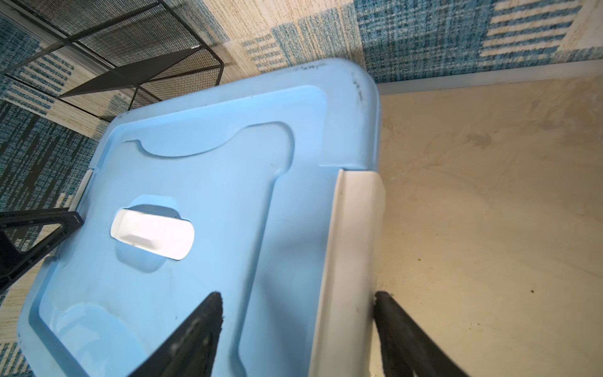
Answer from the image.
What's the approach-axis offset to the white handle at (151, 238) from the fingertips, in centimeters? 6 cm
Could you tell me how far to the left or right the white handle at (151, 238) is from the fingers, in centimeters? 10 cm left
